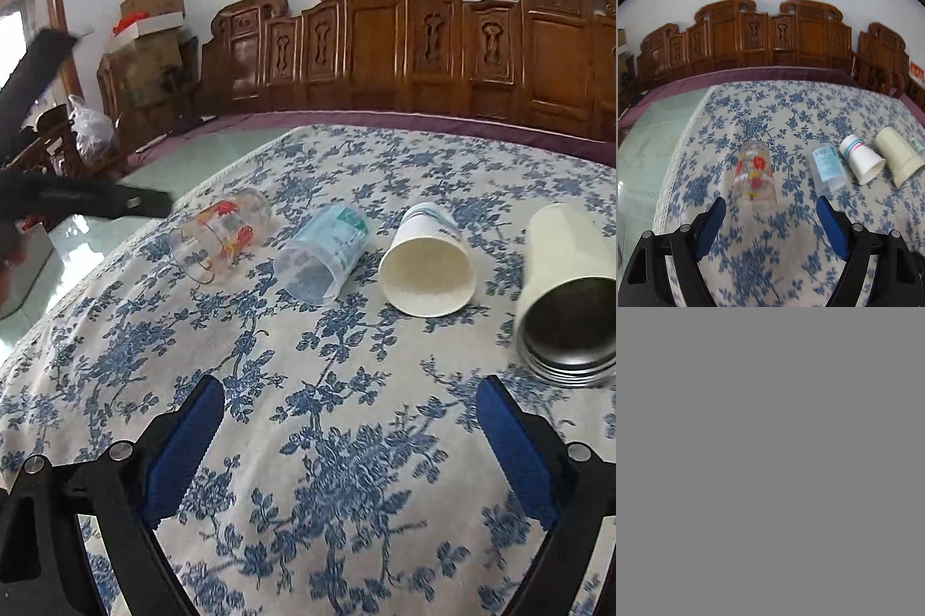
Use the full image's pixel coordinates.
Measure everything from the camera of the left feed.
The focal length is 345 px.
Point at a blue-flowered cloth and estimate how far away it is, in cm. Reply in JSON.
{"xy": [351, 470], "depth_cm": 18.0}
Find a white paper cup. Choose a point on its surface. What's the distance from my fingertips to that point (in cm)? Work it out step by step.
Where the fingertips would meet: at (352, 382), depth: about 12.9 cm
White paper cup: at (429, 265), depth: about 24.3 cm
Forward = object depth - fingertip depth = 24.3 - 12.9 = 11.4 cm
Right of the fingertips: about 5.6 cm
Down from the fingertips: about -5.3 cm
Total distance = sqrt(forward^2 + right^2 + down^2) = sqrt(11.4^2 + 5.6^2 + (-5.3)^2) = 13.8 cm
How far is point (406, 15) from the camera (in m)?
0.999
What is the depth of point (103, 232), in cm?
48.1
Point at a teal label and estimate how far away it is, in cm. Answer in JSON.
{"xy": [350, 217], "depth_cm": 29.1}
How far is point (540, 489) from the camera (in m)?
0.064
